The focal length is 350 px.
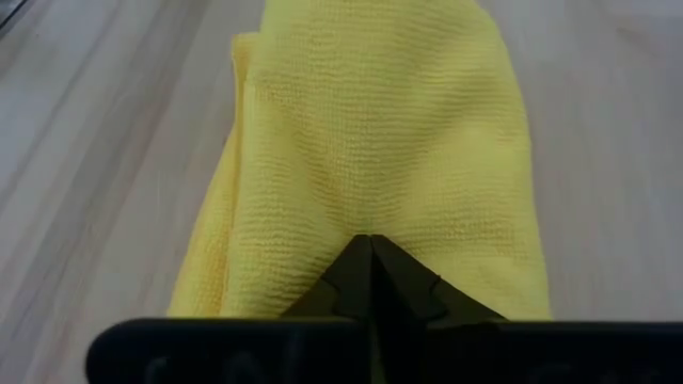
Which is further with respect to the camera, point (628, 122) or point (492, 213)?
point (628, 122)

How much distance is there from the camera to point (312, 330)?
35 millimetres

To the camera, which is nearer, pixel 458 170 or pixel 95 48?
pixel 458 170

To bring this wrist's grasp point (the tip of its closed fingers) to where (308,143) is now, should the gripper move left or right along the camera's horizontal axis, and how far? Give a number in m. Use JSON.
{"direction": "left", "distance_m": 0.022}

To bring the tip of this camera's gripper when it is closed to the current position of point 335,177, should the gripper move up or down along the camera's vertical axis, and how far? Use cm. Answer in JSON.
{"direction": "up", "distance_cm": 2.5}

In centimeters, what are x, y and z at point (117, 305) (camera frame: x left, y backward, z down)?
(7.6, -11.5, 3.7)

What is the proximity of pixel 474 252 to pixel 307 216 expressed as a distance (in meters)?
0.055

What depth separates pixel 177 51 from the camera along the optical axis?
167mm

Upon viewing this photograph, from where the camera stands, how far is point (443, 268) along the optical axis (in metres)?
0.110

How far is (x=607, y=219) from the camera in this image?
12.2 cm

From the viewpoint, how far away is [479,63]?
0.123 m

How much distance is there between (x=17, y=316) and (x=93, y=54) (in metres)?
0.123

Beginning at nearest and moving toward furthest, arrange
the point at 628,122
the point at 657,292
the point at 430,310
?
the point at 430,310 → the point at 657,292 → the point at 628,122

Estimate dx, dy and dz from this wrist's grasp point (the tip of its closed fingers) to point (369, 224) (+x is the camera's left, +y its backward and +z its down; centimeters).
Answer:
(0.1, -0.7, -1.0)

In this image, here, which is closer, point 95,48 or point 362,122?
point 362,122

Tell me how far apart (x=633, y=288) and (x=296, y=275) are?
0.357 feet

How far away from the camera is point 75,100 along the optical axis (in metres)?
0.155

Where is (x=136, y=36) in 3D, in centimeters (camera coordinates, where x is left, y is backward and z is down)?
(10.5, -17.3, -8.1)

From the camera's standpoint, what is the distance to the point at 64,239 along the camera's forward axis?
12.6 cm

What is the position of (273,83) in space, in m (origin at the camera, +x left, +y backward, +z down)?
(0.023, -0.114, -0.037)

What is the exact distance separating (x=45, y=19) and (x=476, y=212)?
0.234 meters

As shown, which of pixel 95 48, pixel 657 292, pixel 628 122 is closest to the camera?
pixel 657 292

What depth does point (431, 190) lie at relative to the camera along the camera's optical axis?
0.118 meters

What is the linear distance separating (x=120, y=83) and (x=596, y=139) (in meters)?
0.208

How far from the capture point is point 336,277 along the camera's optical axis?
7.5 cm

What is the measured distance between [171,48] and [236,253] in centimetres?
12.5

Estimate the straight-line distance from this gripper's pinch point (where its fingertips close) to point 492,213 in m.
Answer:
0.041
